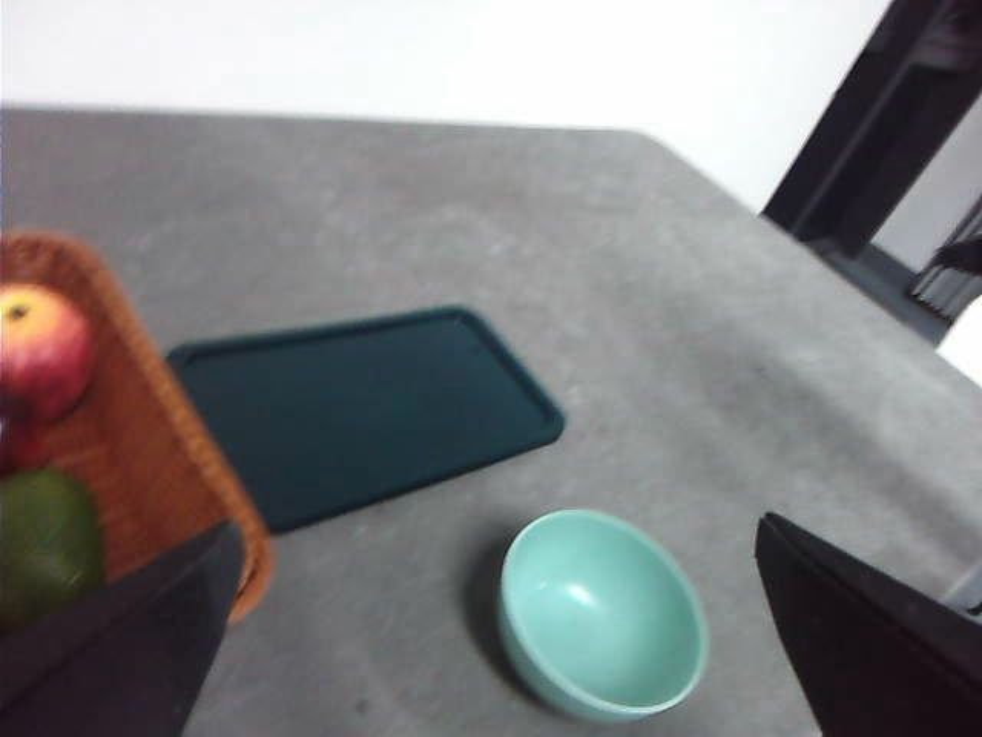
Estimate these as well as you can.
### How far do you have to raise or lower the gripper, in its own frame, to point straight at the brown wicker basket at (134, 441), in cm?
down 10.4 centimeters

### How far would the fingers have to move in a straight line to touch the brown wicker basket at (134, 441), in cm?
33.8 centimeters

